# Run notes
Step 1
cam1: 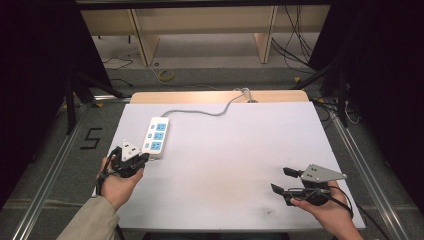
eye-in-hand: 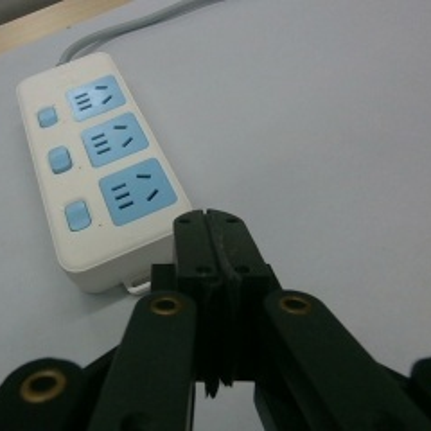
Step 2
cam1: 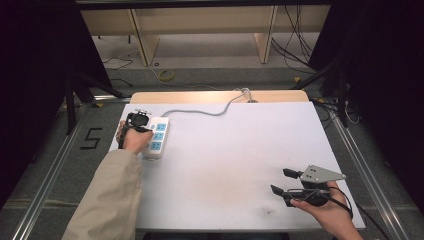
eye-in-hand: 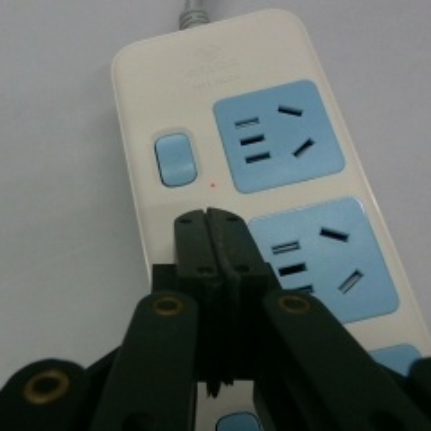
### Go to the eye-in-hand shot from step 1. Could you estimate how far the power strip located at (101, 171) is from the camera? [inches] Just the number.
8.4

